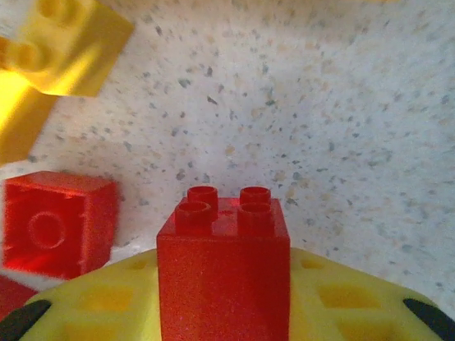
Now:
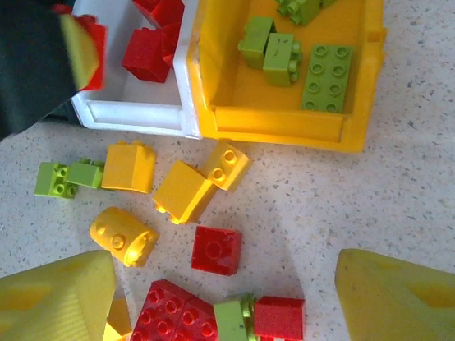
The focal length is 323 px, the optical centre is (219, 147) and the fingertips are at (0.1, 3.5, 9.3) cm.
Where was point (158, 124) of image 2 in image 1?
out of view
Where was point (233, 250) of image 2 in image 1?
[89, 227]
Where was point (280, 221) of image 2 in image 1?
[195, 157]
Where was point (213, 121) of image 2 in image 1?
out of view
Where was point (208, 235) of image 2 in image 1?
[31, 200]
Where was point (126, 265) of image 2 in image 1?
out of view
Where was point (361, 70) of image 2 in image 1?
out of view
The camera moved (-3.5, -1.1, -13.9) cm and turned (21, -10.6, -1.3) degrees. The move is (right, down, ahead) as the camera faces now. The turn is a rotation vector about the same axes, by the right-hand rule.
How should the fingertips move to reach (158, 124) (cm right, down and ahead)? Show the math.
Match in image 1: out of view, so can't triangulate
Depth ~ 26.7 cm
Right of the camera = (x - centre x) * depth / focal length = (158 - 219) * 26.7 / 323 = -5.0 cm
Down from the camera = (y - centre y) * depth / focal length = (124 - 147) * 26.7 / 323 = -1.9 cm
Offset = (right, down, depth) - fingertips = (-5.0, -1.9, 26.7) - (0.1, 3.5, 9.3) = (-5.1, -5.4, 17.4) cm
Between the fingers? no
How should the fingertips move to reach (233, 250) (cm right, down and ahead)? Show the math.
Match in image 1: (89, 227)
Lens distortion: small
Corrected for the turn = (89, 227) rotated by (-21, 10.6, 1.3) degrees = (135, 359)
Shift in y = 359 - 250 = 109 px
Pixels from centre = 359 - 147 = 212 px
Depth = (focal length * move down - pixels from centre * move ahead) / shift = (323 * (-1.1) - 212 * (-13.9)) / 109 = (-355.3 - (-2946.8)) / 109 = 2591.5 / 109 = 23.8 cm
Right of the camera = (x - centre x) * depth / focal length = (233 - 219) * 23.8 / 323 = 1.0 cm
Down from the camera = (y - centre y) * depth / focal length = (250 - 147) * 23.8 / 323 = 7.6 cm
Offset = (right, down, depth) - fingertips = (1.0, 7.6, 23.8) - (0.1, 3.5, 9.3) = (0.9, 4.1, 14.5) cm
Between the fingers? no
